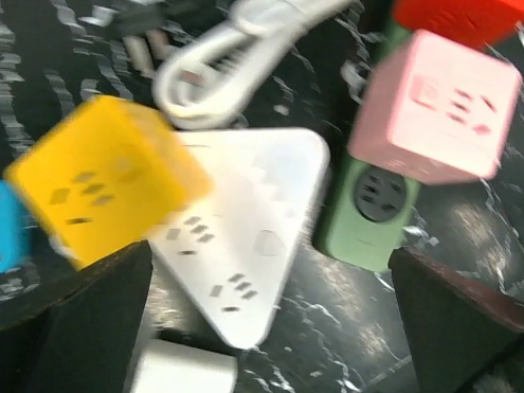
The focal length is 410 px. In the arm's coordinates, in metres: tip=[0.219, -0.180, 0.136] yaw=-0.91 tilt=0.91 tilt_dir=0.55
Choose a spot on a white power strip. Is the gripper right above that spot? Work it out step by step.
White power strip: pixel (228, 248)
Spot straight below the gripper: (251, 237)
Offset right in the picture ~ -0.014 m
Offset up in the picture ~ -0.006 m
Picture right, in the arm's axes = (cos(yaw), sin(yaw)) = (cos(-0.91), sin(-0.91)) = (0.614, -0.790)
Picture up, in the arm's axes = (-sin(yaw), cos(yaw)) = (0.790, 0.614)
Move = offset right * picture right + offset up * picture up = -0.014 * (0.614, -0.790) + (-0.006) * (0.790, 0.614) = (-0.013, 0.007) m
New position = tip + move = (0.219, -0.180) + (-0.013, 0.007) = (0.206, -0.173) m
Length of the move = sqrt((-0.013)**2 + 0.007**2) = 0.015 m
Lined up (within 0.02 m)? 0.015 < 0.02, so yes
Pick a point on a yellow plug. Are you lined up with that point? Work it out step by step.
Yellow plug: pixel (110, 171)
Spot straight below the gripper: (251, 237)
Offset right in the picture ~ -0.066 m
Offset up in the picture ~ 0.031 m
Picture right, in the arm's axes = (cos(yaw), sin(yaw)) = (cos(-0.91), sin(-0.91)) = (0.614, -0.790)
Picture up, in the arm's axes = (-sin(yaw), cos(yaw)) = (0.790, 0.614)
Move = offset right * picture right + offset up * picture up = -0.066 * (0.614, -0.790) + 0.031 * (0.790, 0.614) = (-0.016, 0.071) m
New position = tip + move = (0.219, -0.180) + (-0.016, 0.071) = (0.203, -0.109) m
Length of the move = sqrt((-0.016)**2 + 0.071**2) = 0.073 m
Lined up (within 0.02 m)? 0.073 >= 0.02, so no
